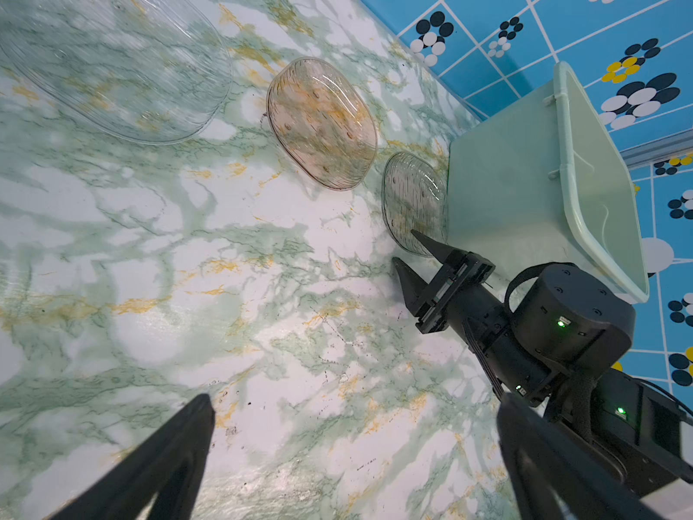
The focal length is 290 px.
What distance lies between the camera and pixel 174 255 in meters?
0.25

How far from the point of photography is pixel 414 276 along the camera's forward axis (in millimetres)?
382

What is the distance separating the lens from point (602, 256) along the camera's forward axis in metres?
0.36

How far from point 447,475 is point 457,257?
0.30m

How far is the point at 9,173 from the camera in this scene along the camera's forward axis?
0.20m

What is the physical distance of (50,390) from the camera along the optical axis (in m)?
0.20

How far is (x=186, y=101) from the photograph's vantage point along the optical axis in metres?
0.27

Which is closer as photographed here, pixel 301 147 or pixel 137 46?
pixel 137 46

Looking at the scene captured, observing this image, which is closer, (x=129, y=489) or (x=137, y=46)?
(x=129, y=489)

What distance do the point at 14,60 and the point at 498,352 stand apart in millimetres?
443

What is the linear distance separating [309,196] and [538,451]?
0.994ft

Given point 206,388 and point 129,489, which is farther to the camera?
point 206,388

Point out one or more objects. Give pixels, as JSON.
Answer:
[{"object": "clear glass plate", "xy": [114, 66]}, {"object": "amber glass plate", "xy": [320, 122]}, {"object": "grey glass plate", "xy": [413, 203]}]

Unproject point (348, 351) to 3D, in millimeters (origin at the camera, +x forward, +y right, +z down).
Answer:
(346, 3, 99)

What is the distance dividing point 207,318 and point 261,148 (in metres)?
0.17

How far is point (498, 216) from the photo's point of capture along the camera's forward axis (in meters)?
0.41

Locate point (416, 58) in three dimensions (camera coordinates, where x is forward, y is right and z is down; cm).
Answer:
(51.4, 12.7, -34.5)

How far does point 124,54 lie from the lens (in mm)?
245
